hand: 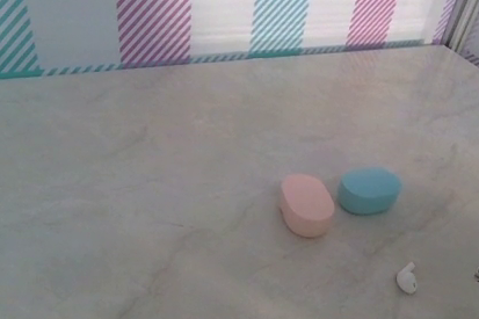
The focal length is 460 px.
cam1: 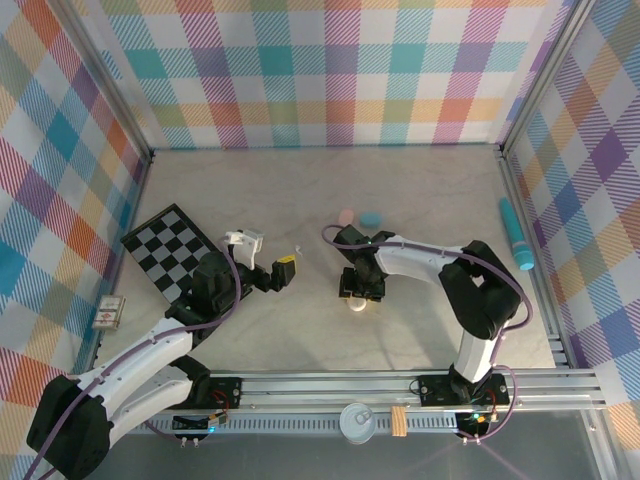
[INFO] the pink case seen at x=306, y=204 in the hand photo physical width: 1.7 inches.
